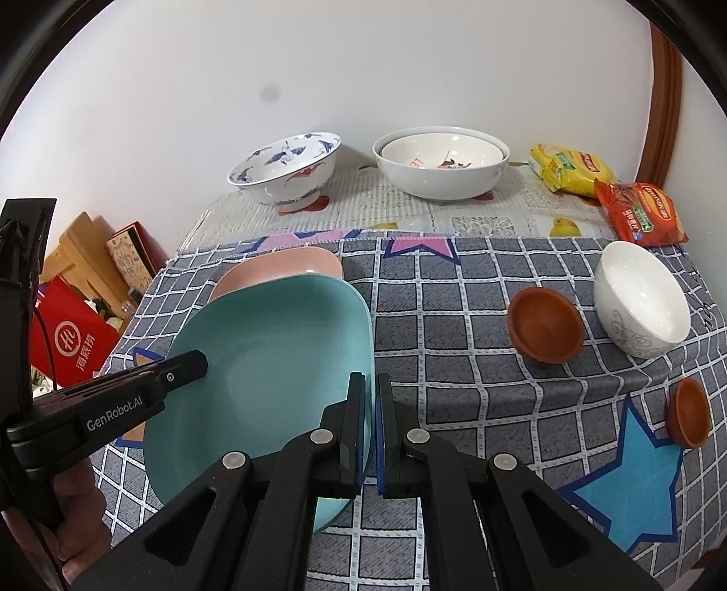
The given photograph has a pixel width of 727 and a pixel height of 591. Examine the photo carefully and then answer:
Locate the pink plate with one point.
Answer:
(282, 268)

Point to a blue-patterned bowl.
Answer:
(286, 171)

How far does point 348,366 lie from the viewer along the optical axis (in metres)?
0.148

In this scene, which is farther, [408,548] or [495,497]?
[408,548]

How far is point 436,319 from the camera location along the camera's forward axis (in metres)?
0.242

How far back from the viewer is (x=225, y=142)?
418 millimetres

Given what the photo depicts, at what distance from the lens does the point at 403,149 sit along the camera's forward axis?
398 millimetres

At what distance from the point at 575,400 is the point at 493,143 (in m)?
0.376

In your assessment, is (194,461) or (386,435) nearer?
(386,435)

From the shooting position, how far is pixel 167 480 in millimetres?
108

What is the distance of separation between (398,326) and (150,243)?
753mm

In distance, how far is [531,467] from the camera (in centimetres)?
15.2

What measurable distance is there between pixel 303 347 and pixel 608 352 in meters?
0.266

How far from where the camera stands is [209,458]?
5.24 inches

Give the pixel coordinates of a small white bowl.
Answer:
(641, 305)

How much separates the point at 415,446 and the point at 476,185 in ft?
1.053

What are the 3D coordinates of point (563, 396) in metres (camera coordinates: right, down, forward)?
(0.143, 0.063, 0.164)

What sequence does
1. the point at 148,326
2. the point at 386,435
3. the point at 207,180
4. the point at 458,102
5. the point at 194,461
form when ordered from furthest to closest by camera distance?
the point at 207,180
the point at 458,102
the point at 148,326
the point at 194,461
the point at 386,435

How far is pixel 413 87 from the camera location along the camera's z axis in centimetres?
35.1

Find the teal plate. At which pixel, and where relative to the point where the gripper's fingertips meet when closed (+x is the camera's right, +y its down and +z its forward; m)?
[273, 373], offset (-0.060, 0.002, 0.033)

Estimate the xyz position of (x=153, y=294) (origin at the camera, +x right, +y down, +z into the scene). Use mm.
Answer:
(-328, -23, 333)
